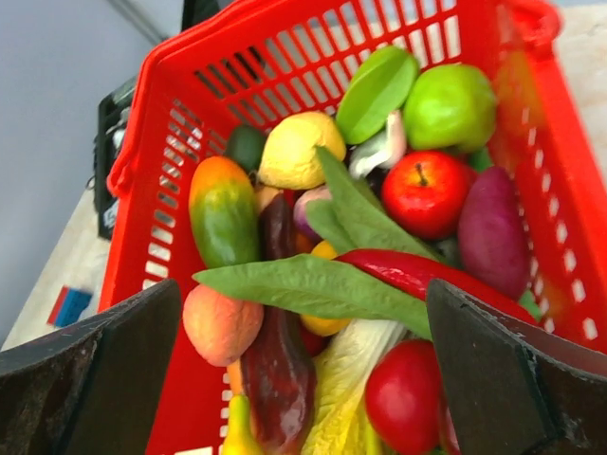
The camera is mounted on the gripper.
Q: how far are the fingertips from the food at column 427, row 184? Distance from the claw tips to the food at column 427, row 184 is estimated at 21.7 centimeters.
